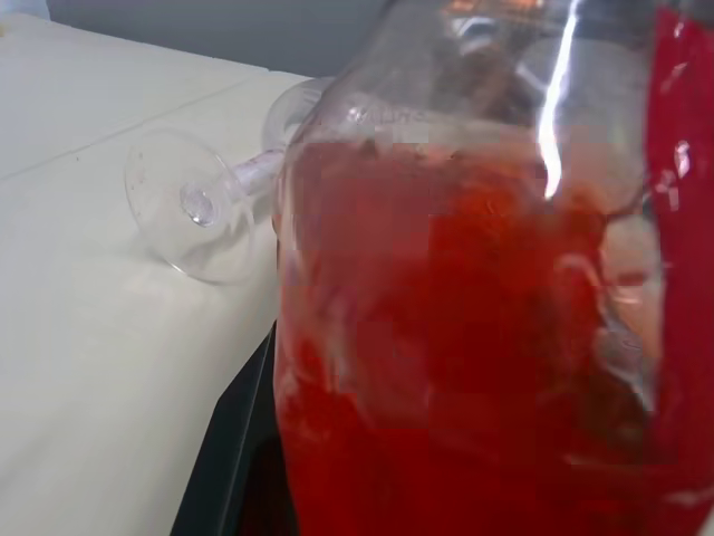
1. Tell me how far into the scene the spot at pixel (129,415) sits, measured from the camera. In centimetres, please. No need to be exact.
Looks like 16cm.
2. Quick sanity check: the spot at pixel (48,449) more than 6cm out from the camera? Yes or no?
Yes
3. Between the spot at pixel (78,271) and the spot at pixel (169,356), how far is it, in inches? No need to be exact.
It comes to 3in.
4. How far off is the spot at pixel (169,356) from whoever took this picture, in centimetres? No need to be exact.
Somewhere near 18cm.
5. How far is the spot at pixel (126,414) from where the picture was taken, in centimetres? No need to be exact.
Around 16cm.
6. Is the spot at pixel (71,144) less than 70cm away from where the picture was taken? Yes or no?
Yes
